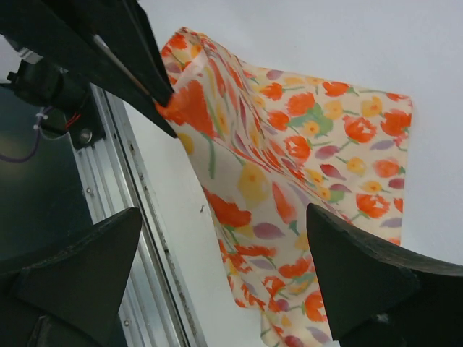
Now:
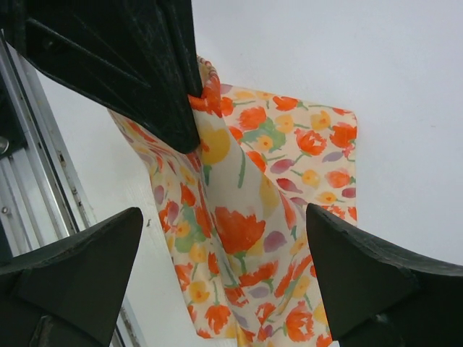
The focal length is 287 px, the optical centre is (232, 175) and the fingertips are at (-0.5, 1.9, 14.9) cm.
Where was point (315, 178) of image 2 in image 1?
[361, 166]
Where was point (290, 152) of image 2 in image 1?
[336, 139]
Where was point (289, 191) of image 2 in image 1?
[332, 177]
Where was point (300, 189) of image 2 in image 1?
[344, 176]
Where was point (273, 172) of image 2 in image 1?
[317, 157]
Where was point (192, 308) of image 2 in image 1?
[230, 278]
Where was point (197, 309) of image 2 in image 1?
[234, 279]
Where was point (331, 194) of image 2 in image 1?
[377, 184]
